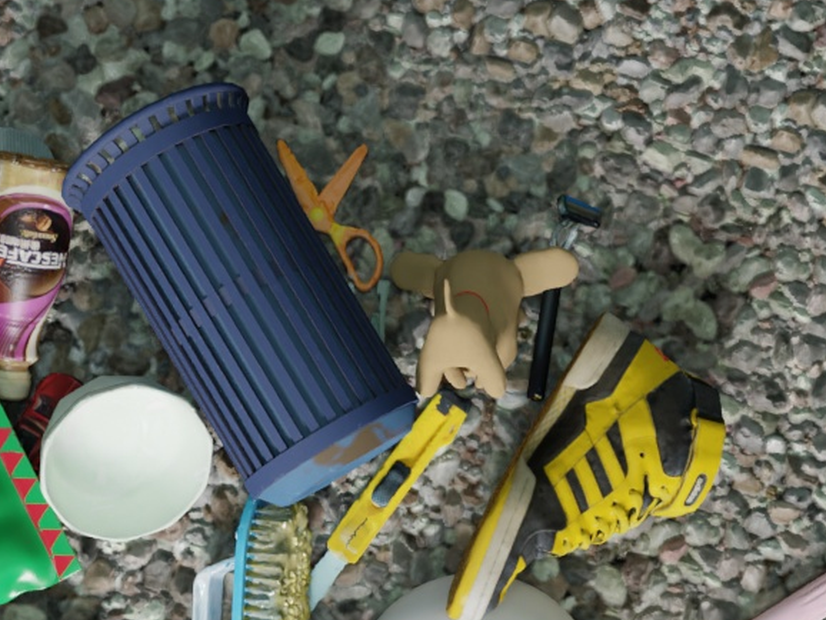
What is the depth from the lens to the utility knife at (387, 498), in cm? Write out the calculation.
Edge pixels: (460, 395), (308, 598)
Actual size across the view ≈ 18.0 cm
Apparent size = √((460 − 308)² + (598 − 395)²) = 254 px
Focal length ≈ 1310 px
Distance from the camera = focal length × actual size ÷ apparent size = 1310 × 18.0 ÷ 254 = 92.8 cm
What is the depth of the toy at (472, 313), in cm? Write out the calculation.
Edge pixels: (389, 273), (578, 273)
Actual size across the view ≈ 12.7 cm
Apparent size = 578 − 389 = 189 px
Distance from the camera = focal length × actual size ÷ apparent size = 1310 × 12.7 ÷ 189 = 88.0 cm
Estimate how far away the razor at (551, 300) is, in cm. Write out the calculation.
Edge pixels: (582, 200), (543, 399)
Actual size across the view ≈ 14.4 cm
Apparent size = √((582 − 543)² + (399 − 200)²) = 203 px
Distance from the camera = focal length × actual size ÷ apparent size = 1310 × 14.4 ÷ 203 = 92.9 cm
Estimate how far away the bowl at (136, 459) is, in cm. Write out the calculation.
Edge pixels: (39, 459), (212, 459)
Actual size across the view ≈ 11.8 cm
Apparent size = 212 − 39 = 173 px
Distance from the camera = focal length × actual size ÷ apparent size = 1310 × 11.8 ÷ 173 = 89.4 cm
